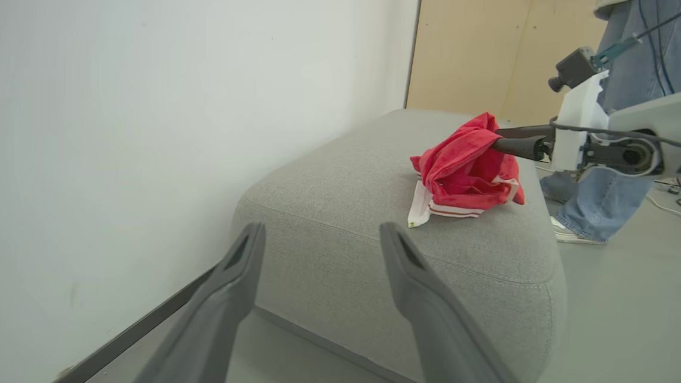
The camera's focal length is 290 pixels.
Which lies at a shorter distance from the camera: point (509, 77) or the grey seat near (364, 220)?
That's the grey seat near (364, 220).
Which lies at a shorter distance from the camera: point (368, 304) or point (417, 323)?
That's point (417, 323).
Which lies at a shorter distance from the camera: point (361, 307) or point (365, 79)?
That's point (361, 307).
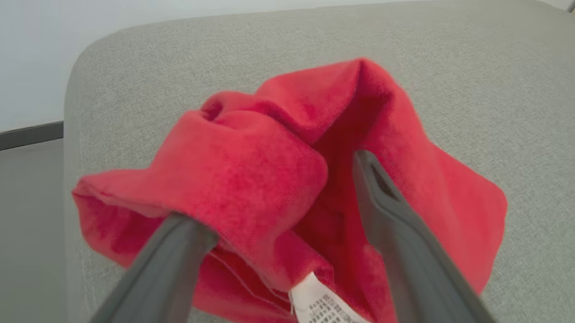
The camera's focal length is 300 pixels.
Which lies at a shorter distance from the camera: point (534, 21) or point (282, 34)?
That's point (282, 34).
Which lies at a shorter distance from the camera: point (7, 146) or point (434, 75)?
That's point (434, 75).
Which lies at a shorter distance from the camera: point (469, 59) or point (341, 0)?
That's point (469, 59).
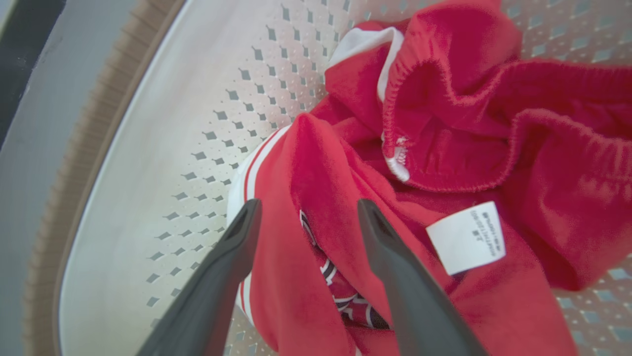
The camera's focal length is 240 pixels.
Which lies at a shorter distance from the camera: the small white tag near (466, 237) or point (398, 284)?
That's point (398, 284).
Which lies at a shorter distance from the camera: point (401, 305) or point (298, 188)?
That's point (401, 305).
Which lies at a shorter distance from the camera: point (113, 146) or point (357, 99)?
That's point (113, 146).
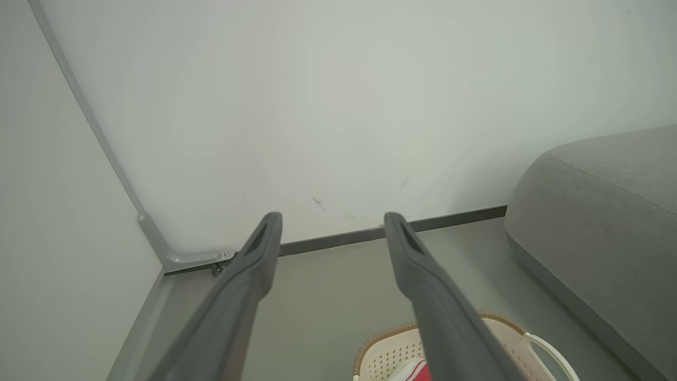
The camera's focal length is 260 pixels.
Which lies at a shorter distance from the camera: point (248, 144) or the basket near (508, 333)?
That's the basket near (508, 333).
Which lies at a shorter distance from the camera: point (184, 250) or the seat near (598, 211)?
That's the seat near (598, 211).
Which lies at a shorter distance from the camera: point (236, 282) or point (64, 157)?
That's point (236, 282).
